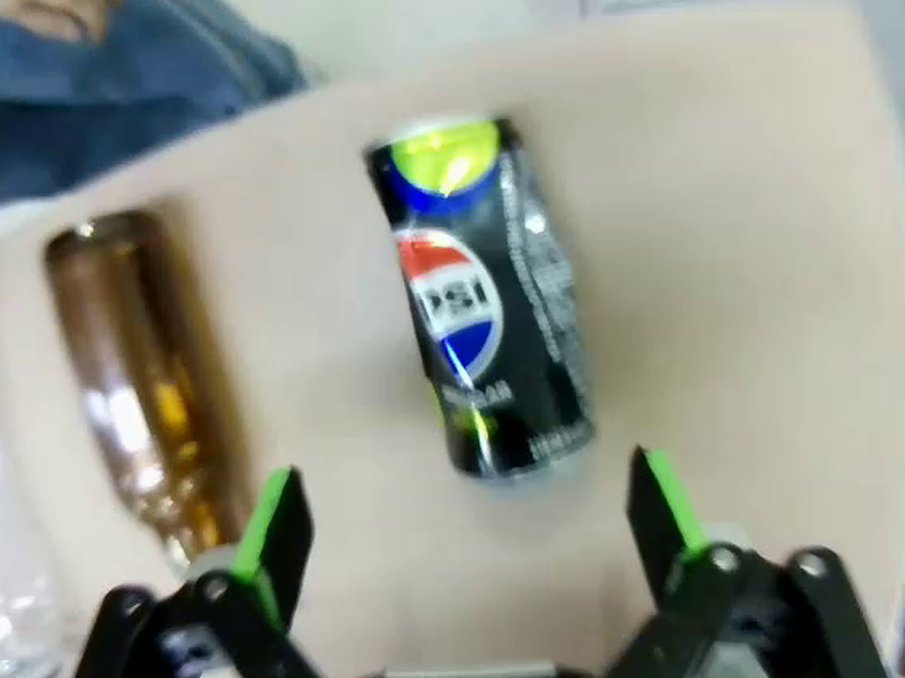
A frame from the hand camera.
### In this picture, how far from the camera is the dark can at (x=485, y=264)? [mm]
Its depth is about 174 mm.

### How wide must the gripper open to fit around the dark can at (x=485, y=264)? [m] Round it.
Maybe 0.05 m.

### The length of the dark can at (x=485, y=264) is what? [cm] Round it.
That's around 11 cm.

